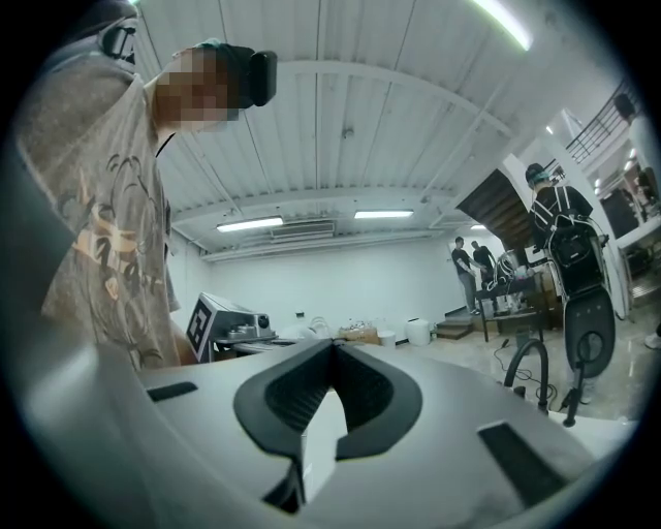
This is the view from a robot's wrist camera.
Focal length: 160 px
[INFO] distance from the surface at 434,283 to the surface at 301,230 (feet): 11.6
[INFO] estimated depth of the surface at 301,230 (feet): 9.8
[INFO] sensor-to-surface at 257,197 distance (feet): 7.1
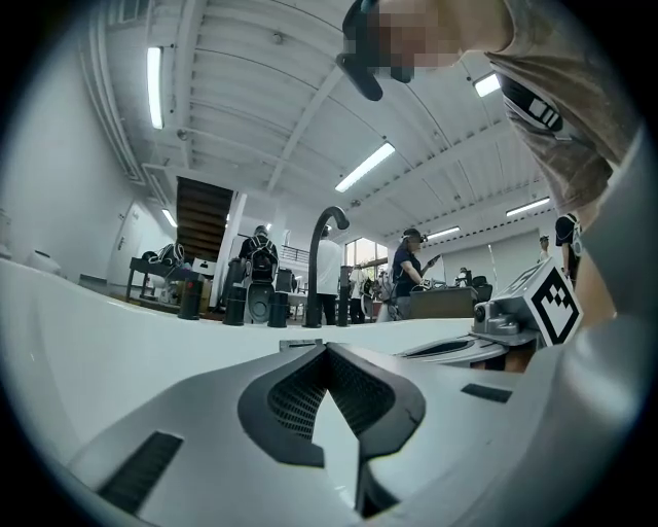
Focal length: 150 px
[INFO] distance from the surface at 340,204 to the surface at 278,312 (feet): 11.4
[INFO] estimated depth of the surface at 286,141 (feet): 6.3
[INFO] sensor-to-surface at 430,299 distance (feet): 3.3
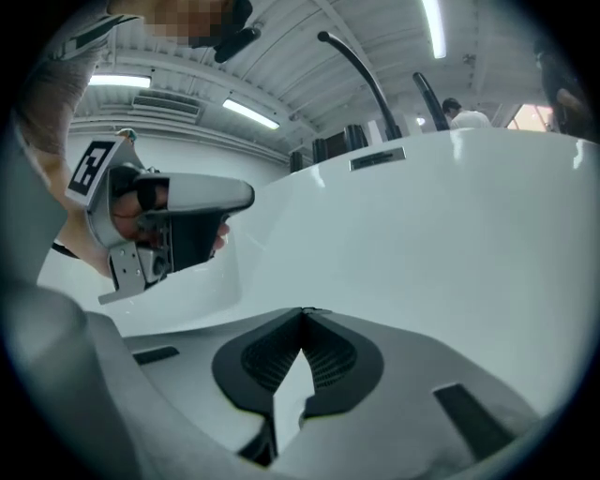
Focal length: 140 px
[INFO] distance from the surface at 296,229 to the surface at 310,120 (feet): 11.5
[INFO] estimated depth of the surface at 245,132 (feet): 9.2
[INFO] sensor-to-surface at 276,155 distance (feet): 11.6
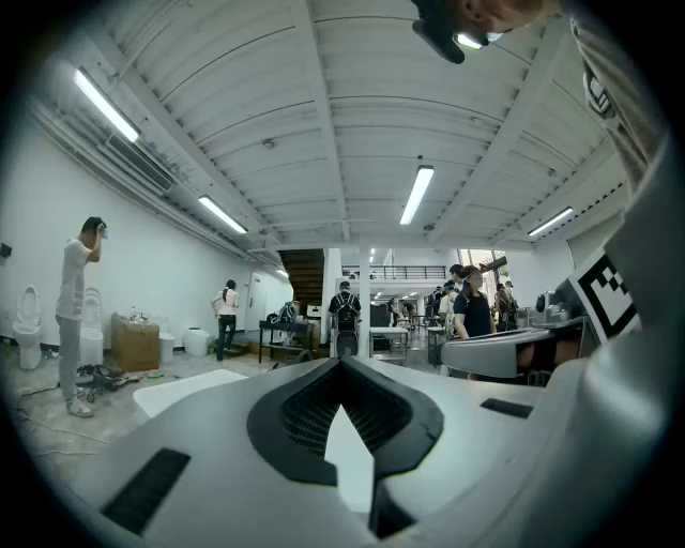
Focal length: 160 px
[INFO] distance from the surface at 290,179 to the surface at 478,259 (feet): 22.5
[INFO] estimated depth of the surface at 470,172 (feet): 5.4
[INFO] sensor-to-surface at 226,248 distance (feet): 11.9
